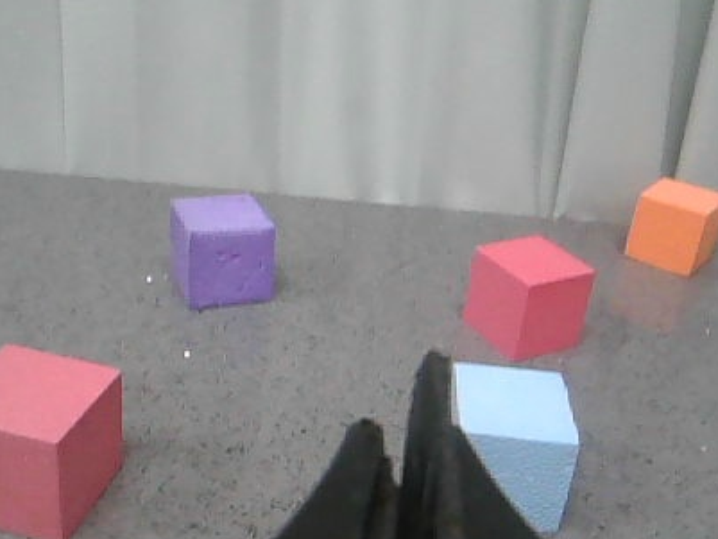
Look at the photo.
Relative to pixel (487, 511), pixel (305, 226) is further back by 0.66 meters.
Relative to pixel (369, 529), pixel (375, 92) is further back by 0.68 meters.
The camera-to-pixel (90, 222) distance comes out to 0.72 meters.
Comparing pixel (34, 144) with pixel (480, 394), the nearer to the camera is pixel (480, 394).
